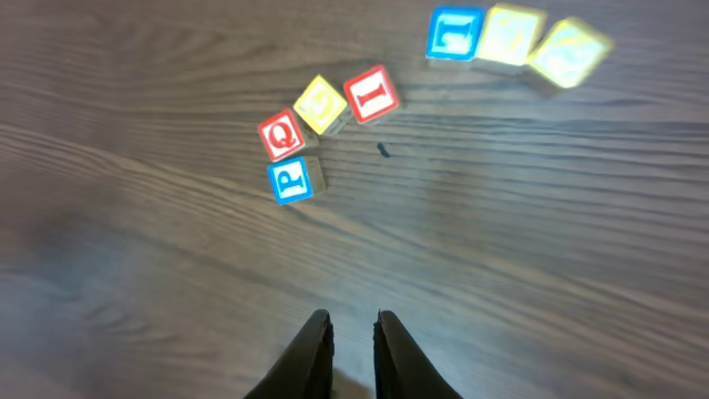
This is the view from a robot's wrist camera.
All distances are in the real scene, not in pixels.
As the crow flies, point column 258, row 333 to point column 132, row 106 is 23.9 centimeters.
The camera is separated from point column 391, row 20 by 25.5 centimeters.
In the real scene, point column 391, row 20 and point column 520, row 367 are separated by 26.7 centimeters, point to point.
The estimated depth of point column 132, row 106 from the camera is 33.2 centimeters.
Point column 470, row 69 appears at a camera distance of 24.4 centimeters.
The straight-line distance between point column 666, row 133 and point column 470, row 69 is 12.4 centimeters.
